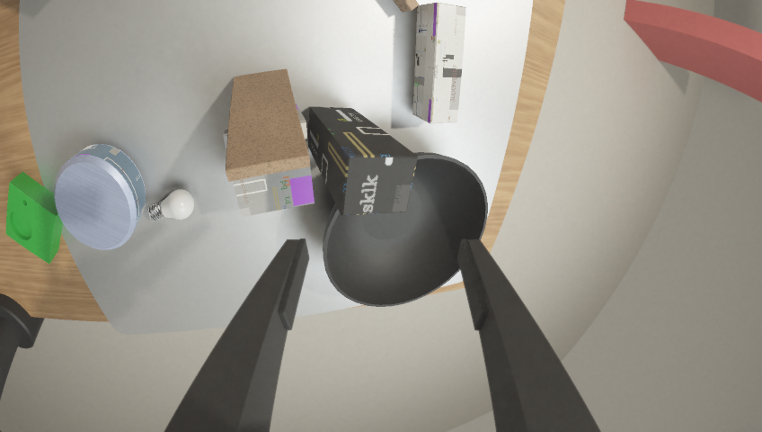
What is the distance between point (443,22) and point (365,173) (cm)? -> 14.6
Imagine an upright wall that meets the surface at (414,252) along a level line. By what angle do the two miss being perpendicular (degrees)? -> 40
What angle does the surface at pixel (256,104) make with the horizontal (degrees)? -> 72
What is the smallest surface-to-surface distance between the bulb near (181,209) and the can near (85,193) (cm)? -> 0.5
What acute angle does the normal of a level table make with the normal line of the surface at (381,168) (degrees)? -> 0
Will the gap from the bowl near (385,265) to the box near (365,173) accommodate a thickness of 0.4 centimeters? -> Yep.
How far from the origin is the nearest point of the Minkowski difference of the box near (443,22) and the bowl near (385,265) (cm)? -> 2.4
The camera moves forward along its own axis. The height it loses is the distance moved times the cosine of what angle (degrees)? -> 38
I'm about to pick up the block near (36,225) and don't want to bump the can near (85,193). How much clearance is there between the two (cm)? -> 1.1
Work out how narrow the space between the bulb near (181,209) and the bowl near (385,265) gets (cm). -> 11.3
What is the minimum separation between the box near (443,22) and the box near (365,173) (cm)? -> 5.6
